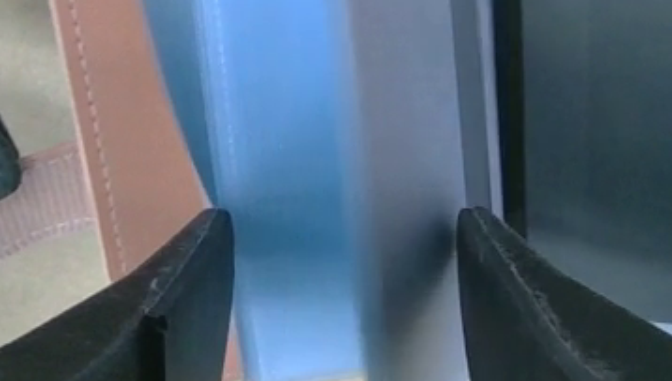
<question>Depth estimate for the dark grey credit card seen at <650, 98>, please. Answer in a sentence.</question>
<answer>Its depth is about 0.153m.</answer>
<question>Depth of point <77, 336> from the viewer? Tell me briefly.</question>
<answer>Maybe 0.090m.</answer>
<question>Tell me how far into the scene point <213, 59> sits, measured from the camera. Answer in a sentence.</question>
<answer>That's 0.128m.</answer>
<question>Which lies at a shorter distance from the camera: point <51, 361> or point <671, 60>? Tell me briefly.</question>
<answer>Going with point <51, 361>.</answer>
<question>how far point <378, 376> from the dark grey credit card seen at <650, 98>
Tell me briefly.</question>
<answer>Somewhere around 0.073m.</answer>
